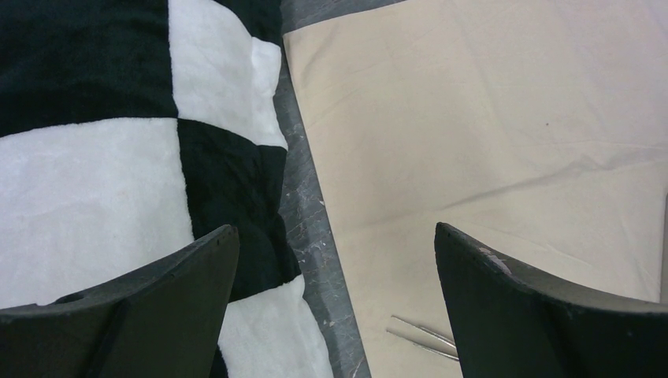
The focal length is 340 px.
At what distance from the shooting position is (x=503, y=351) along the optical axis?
0.09 m

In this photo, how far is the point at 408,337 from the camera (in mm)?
379

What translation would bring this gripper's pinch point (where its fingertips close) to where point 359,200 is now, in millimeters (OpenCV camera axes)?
(27, -6, 268)

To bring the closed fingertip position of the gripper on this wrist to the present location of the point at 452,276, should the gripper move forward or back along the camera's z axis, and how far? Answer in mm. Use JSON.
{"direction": "back", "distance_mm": 24}

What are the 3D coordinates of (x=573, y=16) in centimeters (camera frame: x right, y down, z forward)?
(32.4, -24.0, 46.5)

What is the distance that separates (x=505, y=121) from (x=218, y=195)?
35.8cm

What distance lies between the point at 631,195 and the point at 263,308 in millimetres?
440

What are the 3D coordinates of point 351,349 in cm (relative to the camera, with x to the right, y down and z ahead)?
(1.4, 17.9, 38.2)

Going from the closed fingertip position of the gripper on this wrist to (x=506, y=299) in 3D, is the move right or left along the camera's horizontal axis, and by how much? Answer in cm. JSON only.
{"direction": "right", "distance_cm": 4.4}

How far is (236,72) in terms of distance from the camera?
34.9 cm

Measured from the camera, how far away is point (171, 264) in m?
0.10

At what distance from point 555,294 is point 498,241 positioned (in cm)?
35.5

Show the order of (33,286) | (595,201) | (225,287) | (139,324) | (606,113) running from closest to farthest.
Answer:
(139,324)
(225,287)
(33,286)
(595,201)
(606,113)

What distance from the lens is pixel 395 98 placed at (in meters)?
0.45

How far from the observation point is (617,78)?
44.0 cm

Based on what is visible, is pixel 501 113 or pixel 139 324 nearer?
pixel 139 324

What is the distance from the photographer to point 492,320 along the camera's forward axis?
0.09m

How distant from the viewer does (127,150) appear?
0.24 metres

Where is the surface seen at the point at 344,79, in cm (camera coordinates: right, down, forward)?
(0.7, -14.7, 45.5)

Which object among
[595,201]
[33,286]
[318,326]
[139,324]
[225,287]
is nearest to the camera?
[139,324]

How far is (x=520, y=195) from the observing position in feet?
1.34

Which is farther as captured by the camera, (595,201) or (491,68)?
(491,68)

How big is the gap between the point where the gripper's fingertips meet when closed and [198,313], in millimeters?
64

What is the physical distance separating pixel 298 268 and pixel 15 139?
24.9 centimetres

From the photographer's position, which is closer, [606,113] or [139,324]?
[139,324]

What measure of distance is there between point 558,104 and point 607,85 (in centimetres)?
7.1

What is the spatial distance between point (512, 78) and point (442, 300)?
0.986 feet
